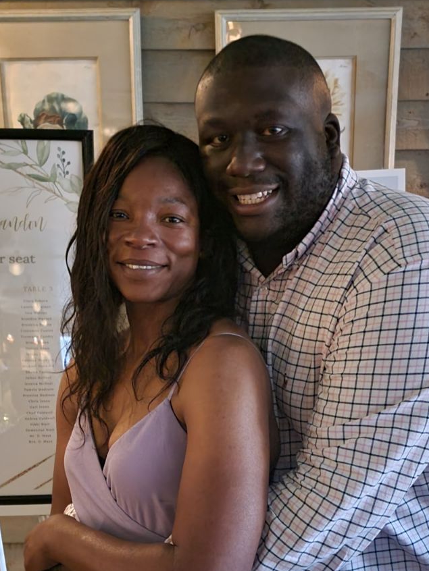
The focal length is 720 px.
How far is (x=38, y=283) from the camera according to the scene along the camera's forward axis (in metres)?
1.76

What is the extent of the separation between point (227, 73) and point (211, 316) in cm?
35

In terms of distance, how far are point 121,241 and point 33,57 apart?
1166 mm

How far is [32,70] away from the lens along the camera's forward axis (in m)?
2.02

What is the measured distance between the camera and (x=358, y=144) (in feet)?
6.70

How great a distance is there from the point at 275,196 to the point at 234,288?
15cm

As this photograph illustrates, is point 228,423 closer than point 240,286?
Yes

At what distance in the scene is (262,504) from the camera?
0.88 m

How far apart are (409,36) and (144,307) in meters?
1.35

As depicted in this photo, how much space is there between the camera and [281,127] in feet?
3.48

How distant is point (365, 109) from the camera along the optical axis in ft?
6.69

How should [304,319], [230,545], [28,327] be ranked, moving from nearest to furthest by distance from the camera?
[230,545]
[304,319]
[28,327]

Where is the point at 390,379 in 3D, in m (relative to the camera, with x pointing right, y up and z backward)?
(0.22, -0.12, -0.88)

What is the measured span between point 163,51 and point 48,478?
118 cm

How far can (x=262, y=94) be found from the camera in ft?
3.45

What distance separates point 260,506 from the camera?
874mm

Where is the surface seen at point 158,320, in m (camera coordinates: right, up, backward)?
(-0.08, -0.05, -1.08)

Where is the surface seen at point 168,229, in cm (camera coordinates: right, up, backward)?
(-7, 8, -104)

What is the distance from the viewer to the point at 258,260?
1.19m

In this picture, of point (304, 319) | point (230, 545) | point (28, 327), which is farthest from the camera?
point (28, 327)

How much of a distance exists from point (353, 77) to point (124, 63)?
0.62m

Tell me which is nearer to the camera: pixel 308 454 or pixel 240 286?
pixel 308 454

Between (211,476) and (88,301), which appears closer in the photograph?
(211,476)
